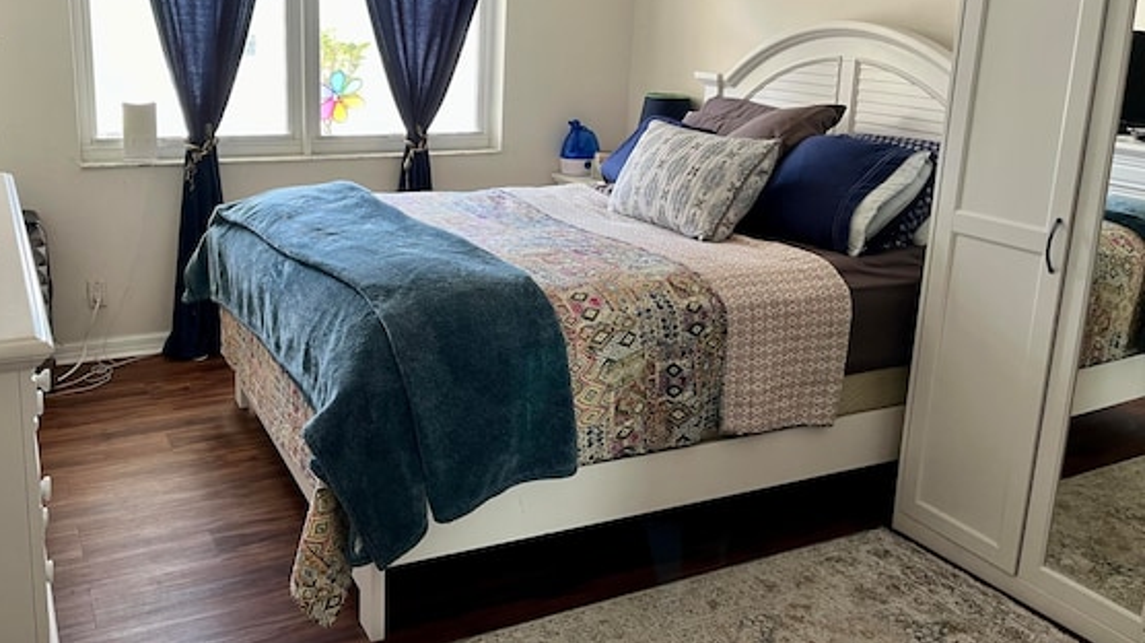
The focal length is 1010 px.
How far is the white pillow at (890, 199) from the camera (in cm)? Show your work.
Edges: (917, 148), (858, 255)
Actual span ≈ 37.5 cm
Span in pixels = √((917 − 858)² + (255 − 148)²) = 122 px
Depth = focal length × actual span / span in pixels = 1010 × 37.5 / 122 = 310.5 cm
